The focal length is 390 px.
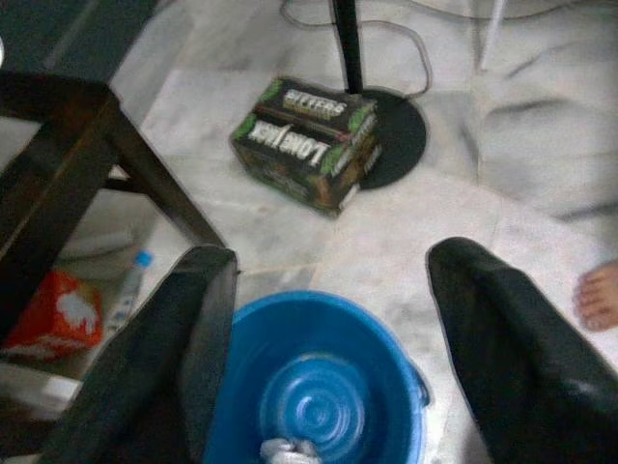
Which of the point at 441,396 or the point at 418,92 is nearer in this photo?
the point at 441,396

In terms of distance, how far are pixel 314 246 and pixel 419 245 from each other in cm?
20.0

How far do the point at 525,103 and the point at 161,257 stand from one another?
841 millimetres

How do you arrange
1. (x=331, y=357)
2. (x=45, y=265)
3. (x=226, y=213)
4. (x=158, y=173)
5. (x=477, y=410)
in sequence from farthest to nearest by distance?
1. (x=226, y=213)
2. (x=331, y=357)
3. (x=158, y=173)
4. (x=45, y=265)
5. (x=477, y=410)

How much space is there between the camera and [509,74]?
879 mm

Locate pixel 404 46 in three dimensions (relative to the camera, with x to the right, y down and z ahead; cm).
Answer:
(23.4, -44.9, 95.6)

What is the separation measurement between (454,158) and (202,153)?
556 millimetres

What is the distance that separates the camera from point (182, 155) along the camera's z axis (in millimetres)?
912

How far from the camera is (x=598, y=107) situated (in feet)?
2.682

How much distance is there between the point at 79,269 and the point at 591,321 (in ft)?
3.149

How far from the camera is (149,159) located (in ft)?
1.718

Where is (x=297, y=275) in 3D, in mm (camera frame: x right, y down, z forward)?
(-20, 85, 753)

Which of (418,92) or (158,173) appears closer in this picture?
(158,173)

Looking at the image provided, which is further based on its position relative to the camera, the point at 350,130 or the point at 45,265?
the point at 350,130

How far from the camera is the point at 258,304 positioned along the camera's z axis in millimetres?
488

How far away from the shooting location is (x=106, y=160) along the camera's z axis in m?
0.457

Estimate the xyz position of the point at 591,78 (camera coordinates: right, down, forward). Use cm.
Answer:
(61.3, -32.9, 84.7)

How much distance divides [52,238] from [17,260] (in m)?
0.044

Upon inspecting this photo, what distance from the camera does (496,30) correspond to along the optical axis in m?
0.846

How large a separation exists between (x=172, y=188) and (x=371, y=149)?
0.377 metres

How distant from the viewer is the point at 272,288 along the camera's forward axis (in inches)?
29.51

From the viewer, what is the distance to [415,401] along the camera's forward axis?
412mm

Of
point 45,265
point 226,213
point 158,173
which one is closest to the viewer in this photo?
point 45,265
